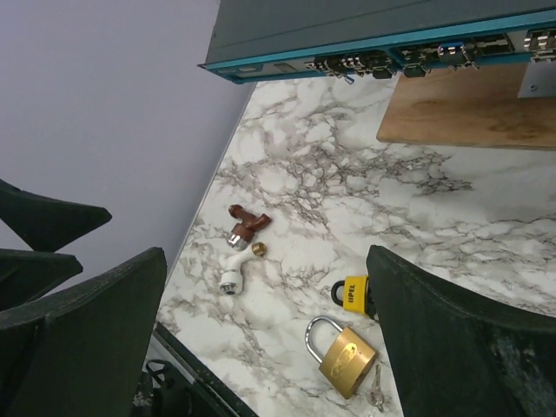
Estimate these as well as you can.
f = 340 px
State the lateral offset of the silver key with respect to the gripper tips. Right by 12cm
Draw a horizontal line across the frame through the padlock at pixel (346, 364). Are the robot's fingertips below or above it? Above
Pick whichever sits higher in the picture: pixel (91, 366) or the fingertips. The fingertips
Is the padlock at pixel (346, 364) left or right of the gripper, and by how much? Right by 9cm
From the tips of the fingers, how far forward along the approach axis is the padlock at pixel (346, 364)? 4cm
